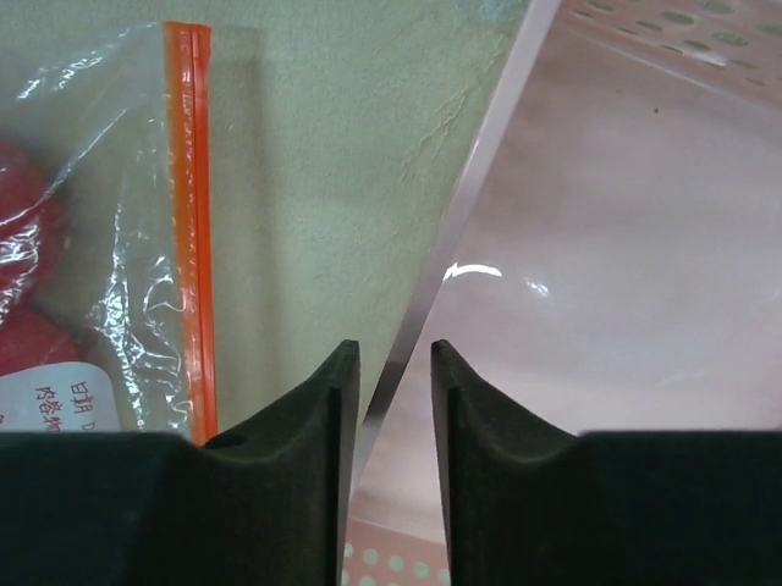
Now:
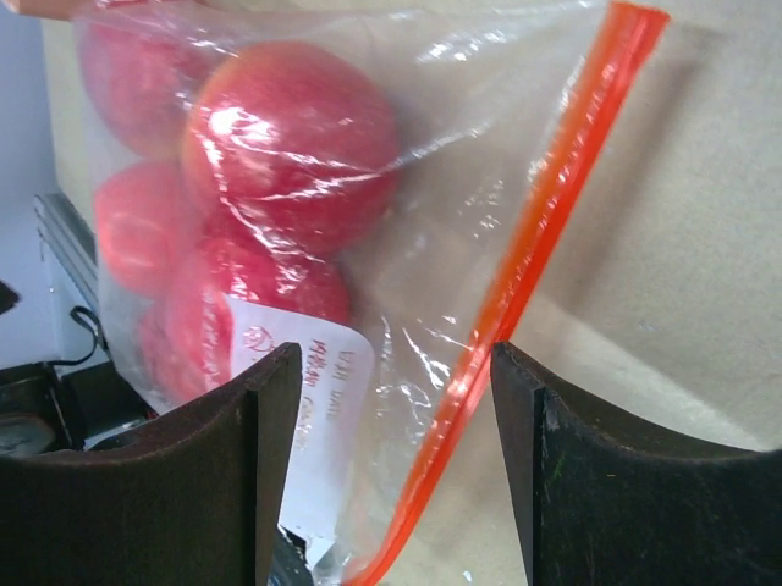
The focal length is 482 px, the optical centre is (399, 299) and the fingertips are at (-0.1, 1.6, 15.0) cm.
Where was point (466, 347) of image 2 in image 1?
[181, 327]
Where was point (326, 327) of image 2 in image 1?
[45, 372]
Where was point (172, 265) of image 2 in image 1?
out of view
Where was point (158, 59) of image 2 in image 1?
out of view
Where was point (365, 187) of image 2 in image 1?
[27, 224]
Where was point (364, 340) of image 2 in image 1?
[89, 365]
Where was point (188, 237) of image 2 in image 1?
out of view
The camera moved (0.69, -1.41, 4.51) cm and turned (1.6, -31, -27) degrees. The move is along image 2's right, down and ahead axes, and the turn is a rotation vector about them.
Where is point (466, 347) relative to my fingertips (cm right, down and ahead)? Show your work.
Same point in image 1: (181, 327)
Lens distortion: small
With the camera's turn undone = (181, 327) rotated by (-1.6, 31, 27) degrees = (453, 302)
Shift in y = 302 - 347 = -45 px
Pixels from centre = 302 - 299 = 3 px
Depth = (focal length * move down - pixels from centre * move ahead) / shift = (482 * (-1.41) - 3 * 4.51) / (-45) = (-679.62 - 13.53) / (-45) = -693.15 / (-45) = 15.4 cm
Right of the camera = (x - centre x) * depth / focal length = (466 - 399) * 15.4 / 482 = 2.1 cm
Down from the camera = (y - centre y) * depth / focal length = (347 - 299) * 15.4 / 482 = 1.5 cm
Offset = (right, down, depth) - fingertips = (2.1, 1.5, 15.4) - (-0.1, 1.6, 15.0) = (2.2, -0.1, 0.4) cm
Between the fingers? maybe
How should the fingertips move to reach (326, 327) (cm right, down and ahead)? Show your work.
Same point in image 1: (45, 372)
Lens distortion: small
With the camera's turn undone = (45, 372) rotated by (-1.6, 31, 27) degrees = (348, 288)
Shift in y = 288 - 327 = -39 px
Pixels from centre = 288 - 299 = -11 px
Depth = (focal length * move down - pixels from centre * move ahead) / shift = (482 * (-1.41) - (-11) * 4.51) / (-39) = (-679.62 - (-49.61)) / (-39) = -630.01 / (-39) = 16.2 cm
Right of the camera = (x - centre x) * depth / focal length = (326 - 399) * 16.2 / 482 = -2.5 cm
Down from the camera = (y - centre y) * depth / focal length = (327 - 299) * 16.2 / 482 = 0.9 cm
Offset = (right, down, depth) - fingertips = (-2.5, 0.9, 16.2) - (-0.1, 1.6, 15.0) = (-2.4, -0.7, 1.2) cm
Between the fingers? maybe
